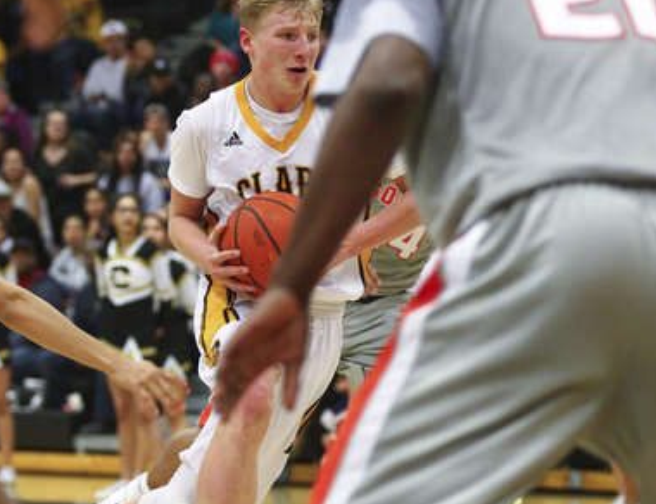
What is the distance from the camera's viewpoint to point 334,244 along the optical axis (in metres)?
2.31

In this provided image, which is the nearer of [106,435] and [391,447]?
[391,447]

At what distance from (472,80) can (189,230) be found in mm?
2757

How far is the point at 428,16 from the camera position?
7.66ft

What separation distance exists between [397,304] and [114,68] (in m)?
10.7

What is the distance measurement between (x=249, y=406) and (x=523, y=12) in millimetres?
2381

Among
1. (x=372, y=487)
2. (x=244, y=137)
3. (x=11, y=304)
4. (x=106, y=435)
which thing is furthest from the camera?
(x=106, y=435)

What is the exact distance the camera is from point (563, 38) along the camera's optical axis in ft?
7.64

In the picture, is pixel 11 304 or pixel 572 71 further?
pixel 11 304

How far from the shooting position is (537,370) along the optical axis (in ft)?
7.29

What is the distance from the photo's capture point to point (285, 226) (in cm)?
461

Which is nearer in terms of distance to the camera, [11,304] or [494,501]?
[494,501]

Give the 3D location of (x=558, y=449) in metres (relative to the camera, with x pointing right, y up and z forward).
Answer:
(0.36, -0.31, 2.26)

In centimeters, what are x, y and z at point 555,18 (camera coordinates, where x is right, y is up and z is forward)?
(37, 38, 234)

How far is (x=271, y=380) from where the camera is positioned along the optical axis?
14.9ft

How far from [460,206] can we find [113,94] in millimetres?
13820

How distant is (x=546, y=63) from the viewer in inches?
91.0

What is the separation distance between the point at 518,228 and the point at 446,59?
0.33 metres

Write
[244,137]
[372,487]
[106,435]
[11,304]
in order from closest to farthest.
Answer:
[372,487], [11,304], [244,137], [106,435]

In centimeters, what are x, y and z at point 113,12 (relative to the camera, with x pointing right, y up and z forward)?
(-291, 324, 1905)

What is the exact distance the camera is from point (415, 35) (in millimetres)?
2297

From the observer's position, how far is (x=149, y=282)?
1135cm

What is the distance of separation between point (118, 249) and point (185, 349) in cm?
98
